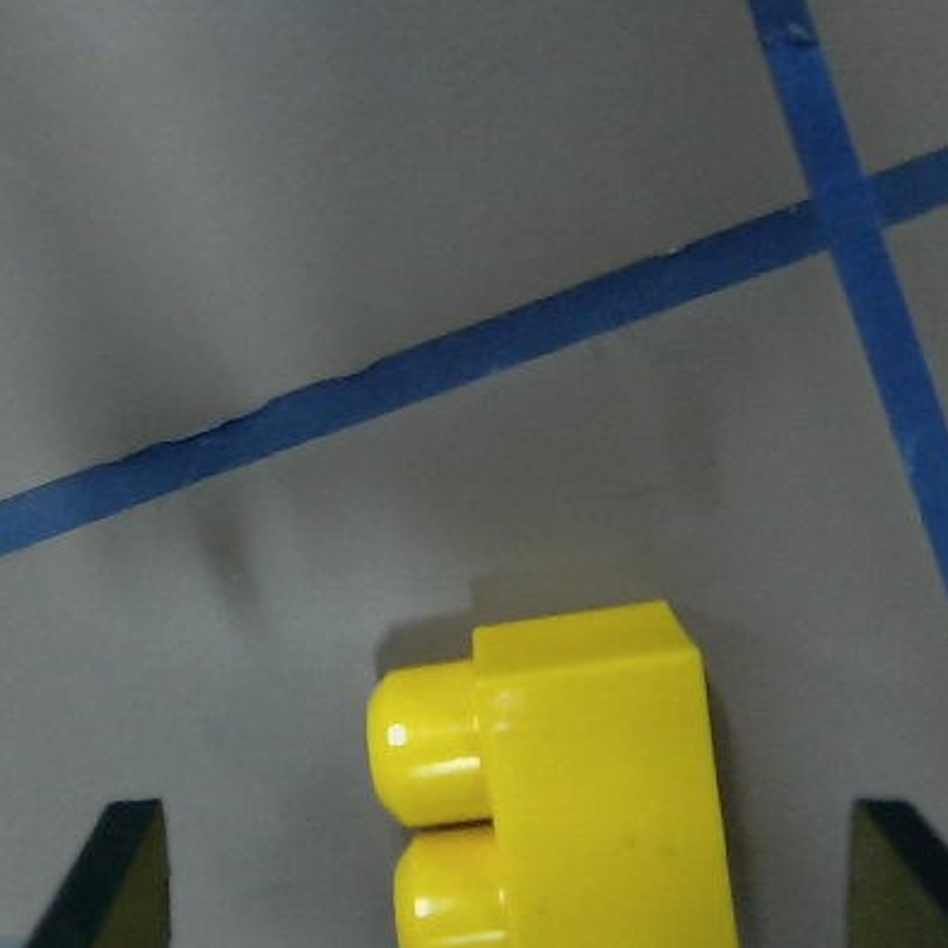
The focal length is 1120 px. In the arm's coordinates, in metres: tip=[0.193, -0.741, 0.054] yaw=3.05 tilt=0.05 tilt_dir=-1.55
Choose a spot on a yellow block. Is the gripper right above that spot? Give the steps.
Yellow block: pixel (556, 799)
Going straight down, the gripper lands at: (504, 749)
Offset right in the picture: about 0.009 m
Offset up in the picture: about -0.008 m
Picture right, in the arm's axes = (cos(yaw), sin(yaw)) = (cos(3.05), sin(3.05)) = (-0.996, 0.091)
Picture up, in the arm's axes = (-sin(yaw), cos(yaw)) = (-0.091, -0.996)
Move = offset right * picture right + offset up * picture up = 0.009 * (-0.996, 0.091) + (-0.008) * (-0.091, -0.996) = (-0.008, 0.009) m
Target = tip + move = (0.193, -0.741) + (-0.008, 0.009) = (0.185, -0.732) m
Length of the move = sqrt((-0.008)^2 + 0.009^2) = 0.012 m
Lined up (within 0.02 m)? 0.012 < 0.02, so yes
